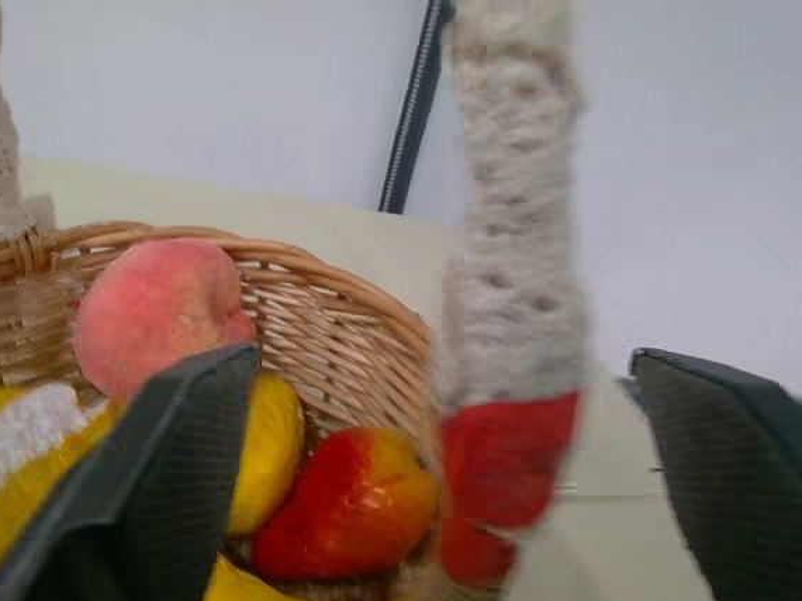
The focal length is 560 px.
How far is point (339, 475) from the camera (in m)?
0.20
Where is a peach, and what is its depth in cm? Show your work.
Position in the image: (163, 306)
Opposite edges: (75, 351), (237, 271)
Apparent size = sqrt((237 - 75)^2 + (351 - 271)^2) = 181 px
Actual size: about 6.5 cm
Distance = focal length * actual size / apparent size = 560 * 6.5 / 181 = 20.1 cm
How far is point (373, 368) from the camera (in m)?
0.24
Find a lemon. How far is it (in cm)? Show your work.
Position in the image: (276, 425)
Opposite edges: (258, 527), (283, 378)
Apparent size = sqrt((283 - 258)^2 + (527 - 378)^2) = 151 px
Actual size: about 5.9 cm
Distance = focal length * actual size / apparent size = 560 * 5.9 / 151 = 21.9 cm
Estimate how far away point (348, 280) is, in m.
0.24
